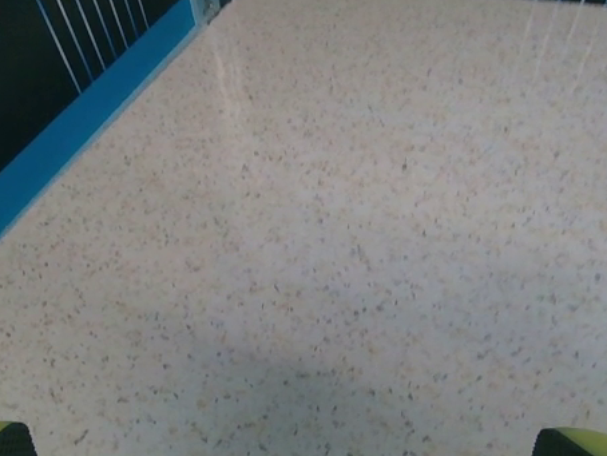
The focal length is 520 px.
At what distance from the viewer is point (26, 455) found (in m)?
0.086

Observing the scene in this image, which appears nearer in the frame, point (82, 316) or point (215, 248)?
point (82, 316)

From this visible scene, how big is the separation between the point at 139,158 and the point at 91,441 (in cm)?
20.4

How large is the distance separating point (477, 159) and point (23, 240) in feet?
0.972

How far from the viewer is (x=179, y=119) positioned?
39.7 centimetres

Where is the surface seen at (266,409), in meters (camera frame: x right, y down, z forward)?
(-0.017, 0.084, 0.236)

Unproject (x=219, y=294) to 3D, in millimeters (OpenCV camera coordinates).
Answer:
(-46, 37, 283)

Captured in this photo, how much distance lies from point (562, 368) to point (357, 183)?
15.7 centimetres

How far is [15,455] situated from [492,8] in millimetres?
503

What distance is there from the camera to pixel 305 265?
29.4 centimetres

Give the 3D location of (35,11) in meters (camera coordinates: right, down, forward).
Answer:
(-0.205, -0.165, 0.393)

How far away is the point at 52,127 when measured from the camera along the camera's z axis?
42.4cm

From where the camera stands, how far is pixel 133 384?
0.249 meters

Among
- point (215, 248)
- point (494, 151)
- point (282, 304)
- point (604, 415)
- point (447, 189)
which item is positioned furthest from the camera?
point (494, 151)

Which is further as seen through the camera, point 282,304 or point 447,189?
point 447,189

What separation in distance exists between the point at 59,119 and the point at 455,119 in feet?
1.037

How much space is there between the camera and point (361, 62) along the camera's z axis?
1.417 feet

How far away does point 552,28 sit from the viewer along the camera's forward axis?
0.445 metres

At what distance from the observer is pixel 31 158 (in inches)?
15.74

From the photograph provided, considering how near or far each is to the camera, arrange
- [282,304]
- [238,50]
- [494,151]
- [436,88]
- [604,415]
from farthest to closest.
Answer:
[238,50]
[436,88]
[494,151]
[282,304]
[604,415]

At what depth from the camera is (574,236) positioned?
11.64 inches

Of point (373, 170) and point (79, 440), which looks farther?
point (373, 170)

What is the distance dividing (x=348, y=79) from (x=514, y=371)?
0.259m
